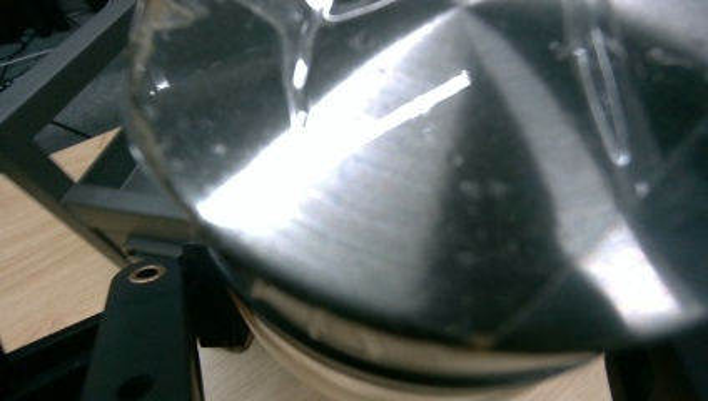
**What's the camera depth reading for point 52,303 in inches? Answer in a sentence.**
The estimated depth of point 52,303 from the camera is 9.8 inches.

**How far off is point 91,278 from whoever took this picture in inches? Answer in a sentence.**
Measured from the camera, point 91,278 is 10.2 inches away.

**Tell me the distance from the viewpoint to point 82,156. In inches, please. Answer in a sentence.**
The camera sees point 82,156 at a depth of 13.3 inches.

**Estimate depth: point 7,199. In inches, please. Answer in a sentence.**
Point 7,199 lies at roughly 11.8 inches from the camera.

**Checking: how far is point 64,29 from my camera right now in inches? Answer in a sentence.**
Measured from the camera, point 64,29 is 87.0 inches away.

